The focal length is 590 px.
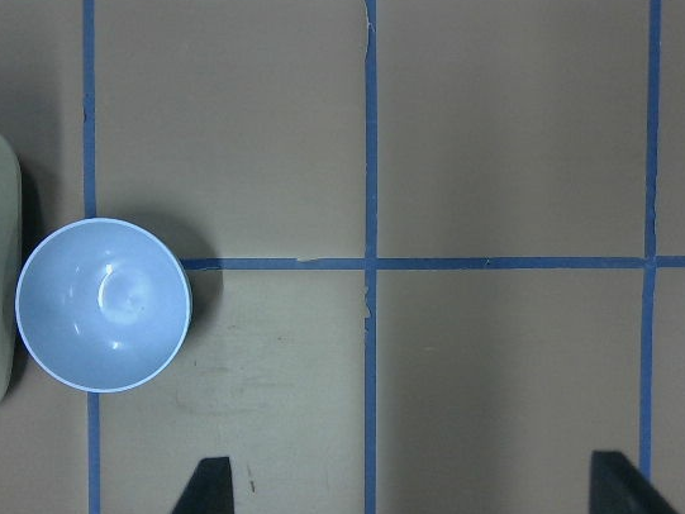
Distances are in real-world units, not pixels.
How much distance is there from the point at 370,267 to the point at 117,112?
0.26 meters

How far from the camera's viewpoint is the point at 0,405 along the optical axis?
0.53m

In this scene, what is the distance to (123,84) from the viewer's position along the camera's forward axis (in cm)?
51.5

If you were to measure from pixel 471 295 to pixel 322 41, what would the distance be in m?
0.26

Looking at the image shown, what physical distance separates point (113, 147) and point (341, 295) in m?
0.24

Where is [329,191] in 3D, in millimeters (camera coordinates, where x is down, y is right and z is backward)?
(-57, -11, -511)

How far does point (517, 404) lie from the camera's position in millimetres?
509

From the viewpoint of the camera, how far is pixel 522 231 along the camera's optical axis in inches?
19.83

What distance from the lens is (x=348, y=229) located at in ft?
1.68

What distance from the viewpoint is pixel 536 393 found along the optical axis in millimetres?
507

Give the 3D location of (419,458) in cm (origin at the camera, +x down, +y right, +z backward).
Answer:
(17.8, 6.8, -51.4)

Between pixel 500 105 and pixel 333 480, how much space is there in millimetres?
359

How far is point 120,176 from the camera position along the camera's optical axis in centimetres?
52.0

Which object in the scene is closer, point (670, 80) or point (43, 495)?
point (670, 80)

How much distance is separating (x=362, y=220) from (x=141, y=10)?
10.41 inches

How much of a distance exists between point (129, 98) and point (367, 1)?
223 mm

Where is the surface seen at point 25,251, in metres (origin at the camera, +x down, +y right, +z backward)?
(-0.005, -0.280, -0.528)

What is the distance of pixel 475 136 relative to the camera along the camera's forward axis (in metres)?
0.50

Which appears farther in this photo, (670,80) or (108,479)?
(108,479)

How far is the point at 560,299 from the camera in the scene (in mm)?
504
